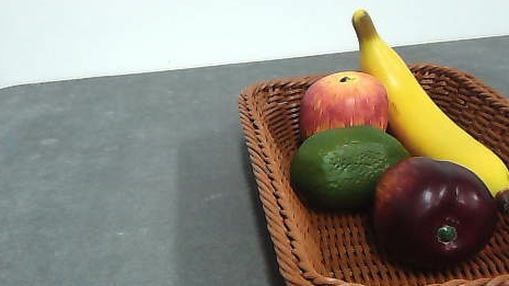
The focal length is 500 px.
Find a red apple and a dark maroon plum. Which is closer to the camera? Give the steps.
Red apple: at (345, 99), depth ≈ 36.6 cm
Dark maroon plum: at (435, 210), depth ≈ 26.6 cm
Comparison: 26.6 < 36.6
Closer: dark maroon plum
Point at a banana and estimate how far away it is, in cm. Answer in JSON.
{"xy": [420, 125], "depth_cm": 36.4}
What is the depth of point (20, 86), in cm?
69.0
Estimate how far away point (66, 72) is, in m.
0.684
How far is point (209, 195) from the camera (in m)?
0.401
